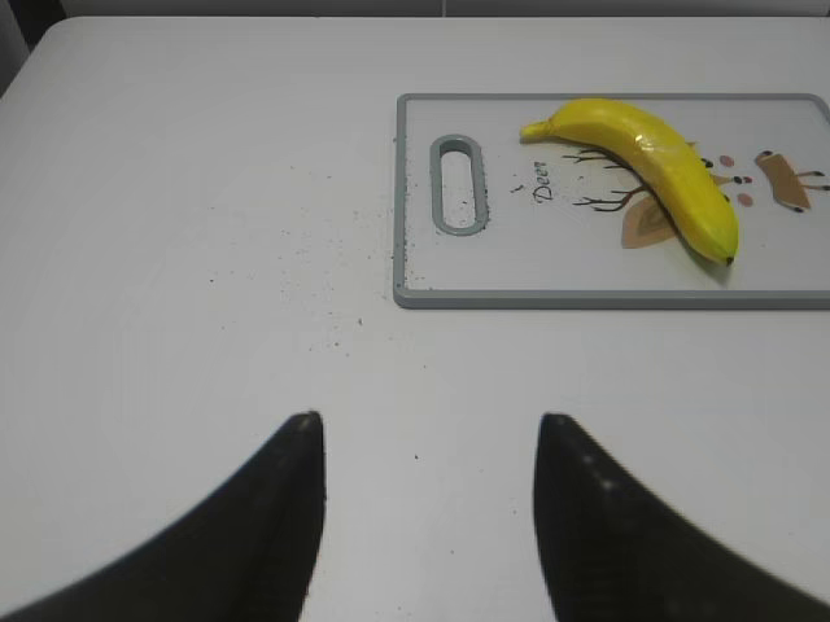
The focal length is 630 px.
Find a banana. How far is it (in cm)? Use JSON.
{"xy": [620, 128], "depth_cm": 47.2}
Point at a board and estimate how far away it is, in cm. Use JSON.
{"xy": [549, 226], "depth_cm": 45.2}
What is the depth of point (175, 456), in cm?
35.1
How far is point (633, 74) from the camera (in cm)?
56.9
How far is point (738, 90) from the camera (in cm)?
55.2
